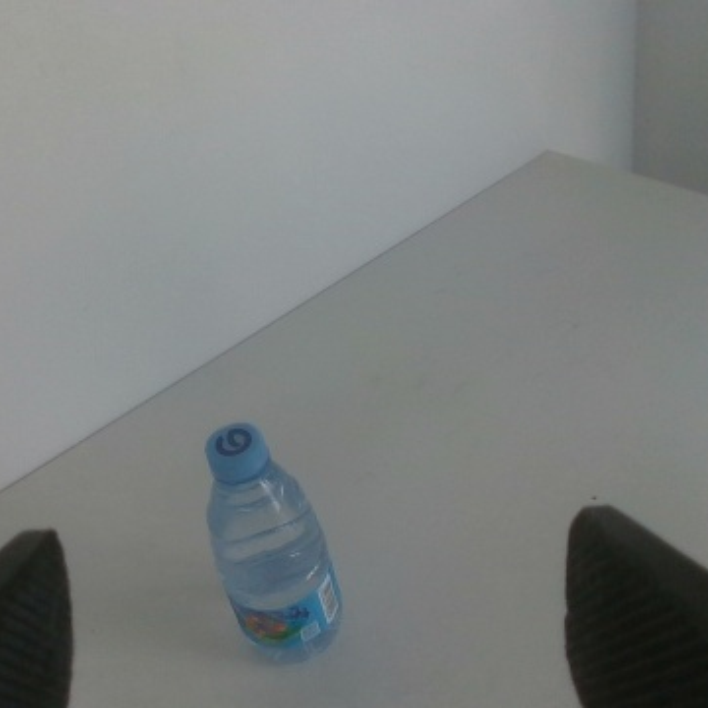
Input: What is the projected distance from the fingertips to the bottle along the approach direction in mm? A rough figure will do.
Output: Looking down the gripper's axis, the fingertips are behind the bottle by 303 mm.
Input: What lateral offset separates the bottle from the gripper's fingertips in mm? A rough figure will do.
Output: Taken left-right from the claw, the bottle is located 17 mm left.
